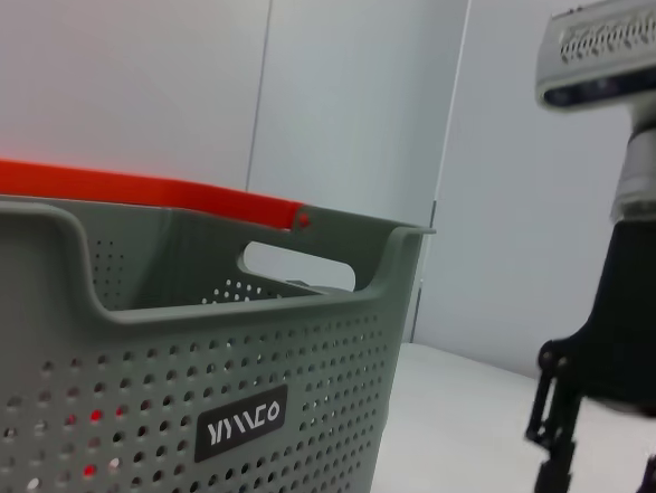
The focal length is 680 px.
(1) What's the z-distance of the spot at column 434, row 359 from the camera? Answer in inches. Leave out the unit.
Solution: 35.7
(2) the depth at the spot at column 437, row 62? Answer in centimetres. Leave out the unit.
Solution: 89.2
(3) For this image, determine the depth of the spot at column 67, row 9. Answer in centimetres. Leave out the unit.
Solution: 47.3
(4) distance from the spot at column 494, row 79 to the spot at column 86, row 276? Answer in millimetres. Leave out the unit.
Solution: 799
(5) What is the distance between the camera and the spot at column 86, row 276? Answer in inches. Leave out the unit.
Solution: 8.7
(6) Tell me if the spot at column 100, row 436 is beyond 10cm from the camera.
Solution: Yes.
